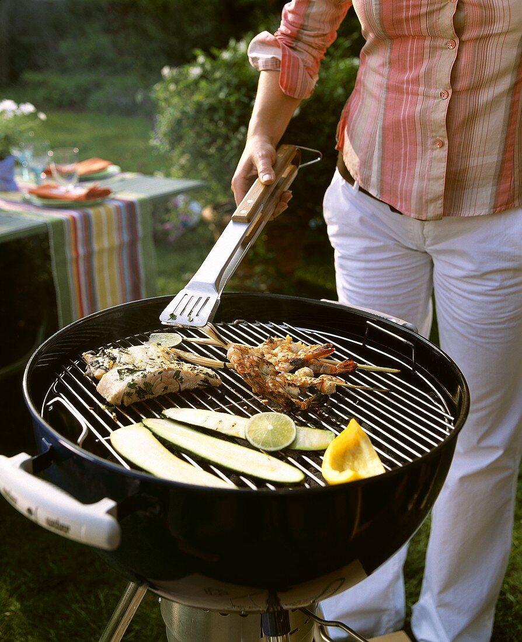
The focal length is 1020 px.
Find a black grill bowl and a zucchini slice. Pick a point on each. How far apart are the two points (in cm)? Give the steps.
Black grill bowl: pixel (249, 521), depth ≈ 112.0 cm
Zucchini slice: pixel (239, 423), depth ≈ 129.9 cm
Gap across the image ≈ 9.1 cm
Depth gap = 129.9 - 112.0 = 17.9 cm
Distance = √(gap across the image² + depth gap²) = √(9.1² + 17.9²) = 20.1 cm
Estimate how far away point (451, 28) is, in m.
1.404
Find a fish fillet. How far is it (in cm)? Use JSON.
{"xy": [143, 373], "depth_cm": 134.2}
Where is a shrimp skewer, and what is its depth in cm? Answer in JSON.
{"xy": [296, 354], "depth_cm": 145.7}
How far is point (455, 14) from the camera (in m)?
1.400
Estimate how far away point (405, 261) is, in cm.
161.4
